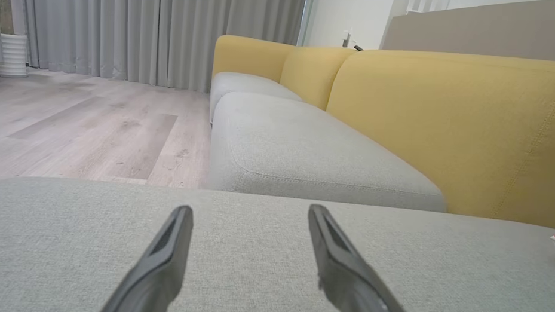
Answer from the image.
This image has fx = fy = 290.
**Question:** Quick one: depth of the spot at pixel column 363, row 80?
**Answer:** 136 centimeters.

**Question:** Taking 270 centimeters as the threshold, is the spot at pixel column 358, row 73 beyond it from the camera?
**Answer:** No.

**Question:** Looking at this photo, what's the depth of the spot at pixel column 236, row 241?
**Answer:** 29 centimeters.

**Question:** From where the camera sits, does the spot at pixel column 436, row 283 lie nearer than the spot at pixel column 365, row 99?
**Answer:** Yes.

**Question:** What's the distance from my viewpoint to the spot at pixel column 390, row 28?
**Answer:** 181 centimeters.

